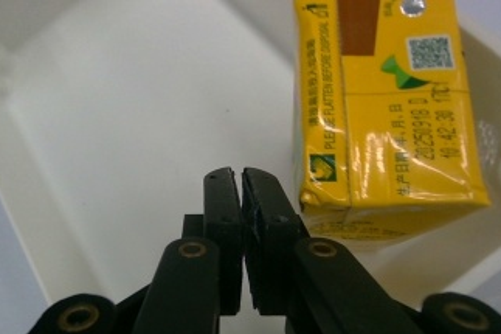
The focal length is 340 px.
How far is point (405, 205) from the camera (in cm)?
8.8
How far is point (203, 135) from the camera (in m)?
0.207
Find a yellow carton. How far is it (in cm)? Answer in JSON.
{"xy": [386, 117], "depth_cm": 9.4}
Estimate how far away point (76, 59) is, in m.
0.246
